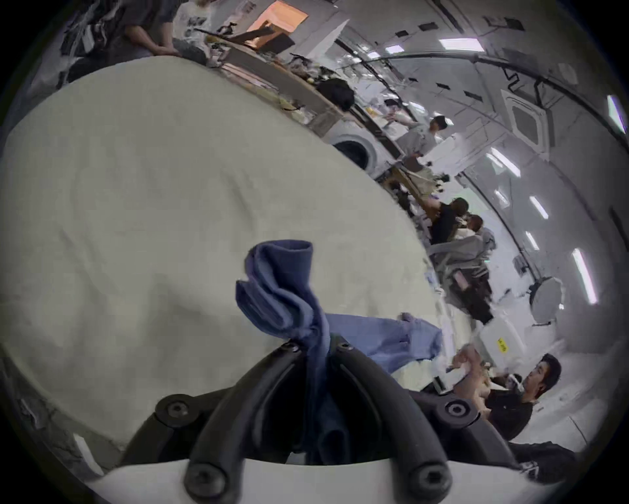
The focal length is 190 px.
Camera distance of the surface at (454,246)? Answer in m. 1.287 m
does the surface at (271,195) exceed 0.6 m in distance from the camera No
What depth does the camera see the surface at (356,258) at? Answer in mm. 440 mm
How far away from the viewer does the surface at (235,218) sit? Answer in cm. 25.8 cm
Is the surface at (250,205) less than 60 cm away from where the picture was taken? Yes
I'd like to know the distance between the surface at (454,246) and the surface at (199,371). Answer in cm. 173.1 cm
